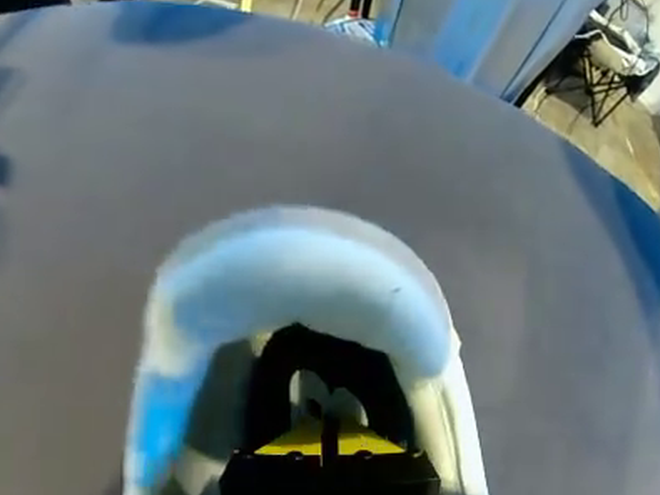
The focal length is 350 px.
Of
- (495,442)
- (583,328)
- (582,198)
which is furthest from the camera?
(582,198)

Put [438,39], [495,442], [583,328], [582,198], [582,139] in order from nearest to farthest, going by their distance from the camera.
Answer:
[495,442]
[583,328]
[582,198]
[438,39]
[582,139]

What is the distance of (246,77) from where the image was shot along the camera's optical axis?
0.217m

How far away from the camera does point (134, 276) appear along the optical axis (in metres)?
0.158

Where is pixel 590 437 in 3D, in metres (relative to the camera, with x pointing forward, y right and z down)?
(0.148, 0.160, 0.111)

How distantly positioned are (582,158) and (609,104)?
2.151 metres

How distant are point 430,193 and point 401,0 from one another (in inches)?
19.67

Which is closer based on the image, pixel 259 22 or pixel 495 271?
pixel 495 271

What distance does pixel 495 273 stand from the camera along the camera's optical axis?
0.181 m

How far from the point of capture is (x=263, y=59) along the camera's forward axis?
22.6 centimetres

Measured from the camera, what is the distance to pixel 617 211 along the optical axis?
21.8 cm

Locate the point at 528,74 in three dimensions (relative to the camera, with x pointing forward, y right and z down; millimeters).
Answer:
(527, 366, -332)

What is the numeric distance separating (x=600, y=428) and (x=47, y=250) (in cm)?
35.2

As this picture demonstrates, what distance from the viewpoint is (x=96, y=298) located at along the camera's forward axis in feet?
0.495

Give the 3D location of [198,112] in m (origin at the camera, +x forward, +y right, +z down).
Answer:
(0.201, -0.082, -0.086)

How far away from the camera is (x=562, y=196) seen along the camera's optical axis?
0.212 metres

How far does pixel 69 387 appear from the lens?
0.131 m

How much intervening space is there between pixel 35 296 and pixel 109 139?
10.7cm

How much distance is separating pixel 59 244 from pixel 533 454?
0.289 m

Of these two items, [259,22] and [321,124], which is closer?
[321,124]

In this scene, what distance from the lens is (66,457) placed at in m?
0.116

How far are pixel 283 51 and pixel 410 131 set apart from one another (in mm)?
113

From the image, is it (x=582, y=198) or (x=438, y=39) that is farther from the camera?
(x=438, y=39)
